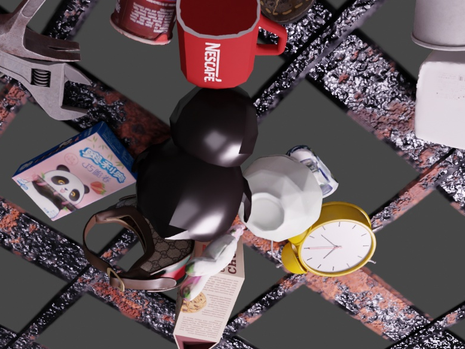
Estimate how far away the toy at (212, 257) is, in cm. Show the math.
Edge pixels: (180, 291), (244, 228)
Actual size ≈ 11.5 cm
Apparent size = √((244 - 180)² + (291 - 228)²) = 90 px
Focal length ≈ 550 px
Depth = focal length · actual size / apparent size = 550 · 11.5 / 90 = 70.3 cm
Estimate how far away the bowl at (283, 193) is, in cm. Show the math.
Edge pixels: (281, 155), (281, 241)
Actual size ≈ 11.2 cm
Apparent size = 241 - 155 = 86 px
Depth = focal length · actual size / apparent size = 550 · 11.2 / 86 = 71.6 cm
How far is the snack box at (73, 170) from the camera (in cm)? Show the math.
Edge pixels: (31, 198), (125, 147)
Actual size ≈ 14.4 cm
Apparent size = √((125 - 31)² + (198 - 147)²) = 107 px
Depth = focal length · actual size / apparent size = 550 · 14.4 / 107 = 74.0 cm
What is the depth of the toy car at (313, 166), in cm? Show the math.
Edge pixels: (293, 146), (333, 193)
Actual size ≈ 8.1 cm
Apparent size = √((333 - 293)² + (193 - 146)²) = 62 px
Depth = focal length · actual size / apparent size = 550 · 8.1 / 62 = 71.9 cm
